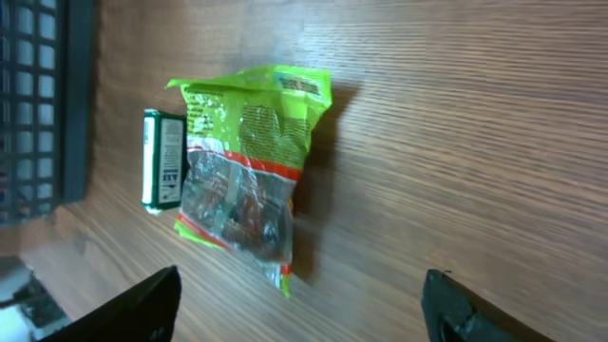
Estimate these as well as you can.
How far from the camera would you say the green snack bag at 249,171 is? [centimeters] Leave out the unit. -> 23.4
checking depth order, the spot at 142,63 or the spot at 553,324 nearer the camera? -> spot at 553,324
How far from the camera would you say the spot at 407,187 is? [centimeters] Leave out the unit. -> 19.6
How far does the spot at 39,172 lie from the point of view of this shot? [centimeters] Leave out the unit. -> 40.7
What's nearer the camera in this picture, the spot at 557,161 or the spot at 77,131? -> spot at 557,161
